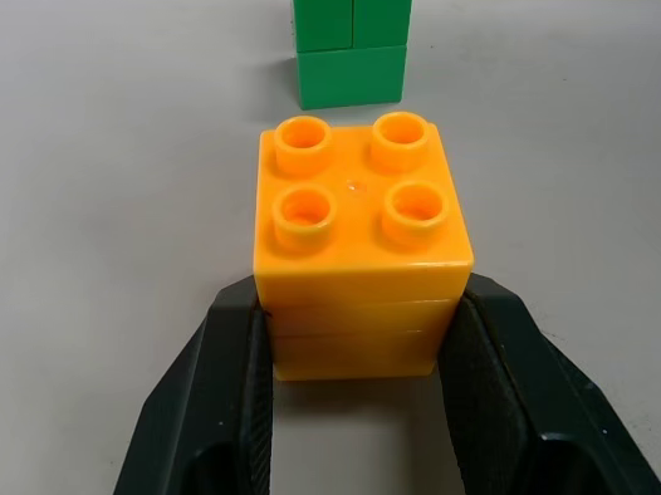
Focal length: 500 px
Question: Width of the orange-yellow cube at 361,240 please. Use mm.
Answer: 33 mm

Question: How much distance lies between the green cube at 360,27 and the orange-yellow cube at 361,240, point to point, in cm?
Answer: 9.1 cm

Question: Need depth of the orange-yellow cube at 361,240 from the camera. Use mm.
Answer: 76 mm

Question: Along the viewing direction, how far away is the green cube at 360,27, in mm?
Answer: 141 mm

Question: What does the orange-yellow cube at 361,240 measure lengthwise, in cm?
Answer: 4.7 cm

